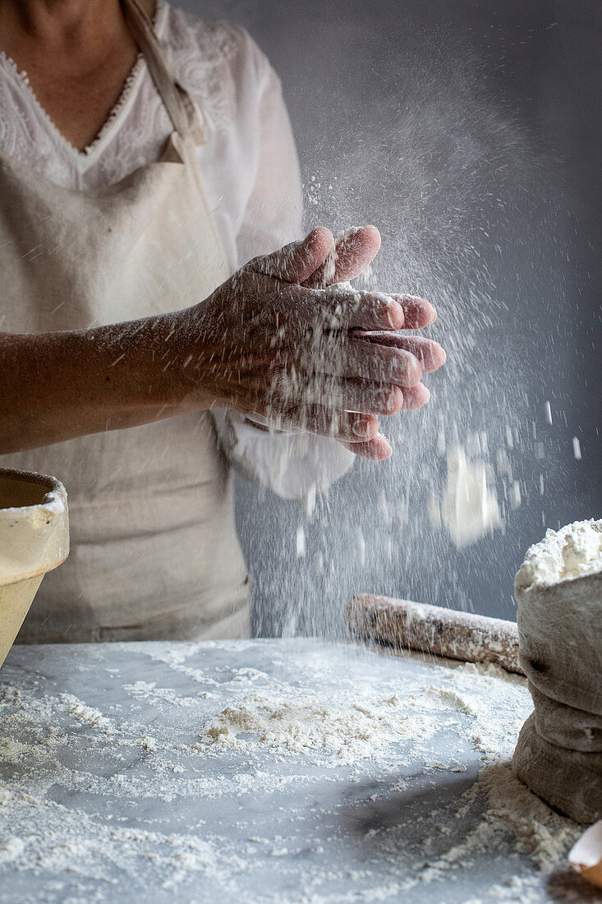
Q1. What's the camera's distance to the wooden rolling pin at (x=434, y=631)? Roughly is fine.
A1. 0.98 metres

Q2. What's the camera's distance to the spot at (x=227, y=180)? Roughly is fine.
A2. 1.19 metres

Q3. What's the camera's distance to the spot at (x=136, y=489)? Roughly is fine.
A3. 1.15 metres

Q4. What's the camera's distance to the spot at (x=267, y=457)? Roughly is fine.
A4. 1.19 metres

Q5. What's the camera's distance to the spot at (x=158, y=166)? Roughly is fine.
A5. 1.13 metres

